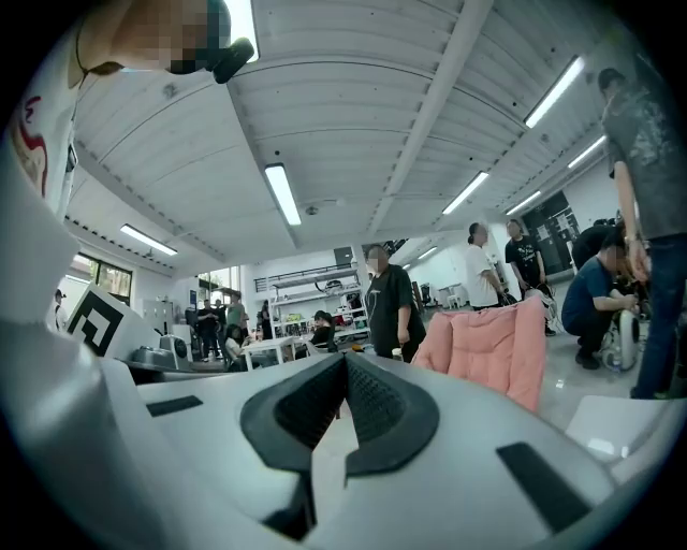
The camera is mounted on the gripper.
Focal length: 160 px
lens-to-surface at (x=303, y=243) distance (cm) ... 388
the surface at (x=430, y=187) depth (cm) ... 271
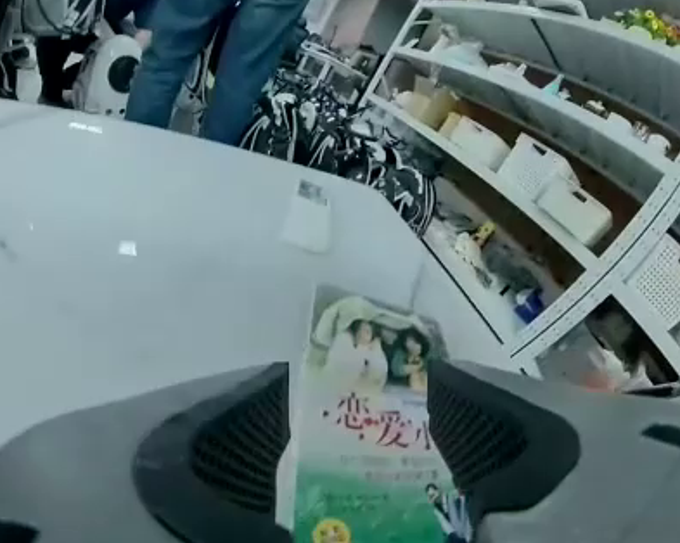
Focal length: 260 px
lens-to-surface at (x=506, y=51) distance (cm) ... 124
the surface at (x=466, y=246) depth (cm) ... 121
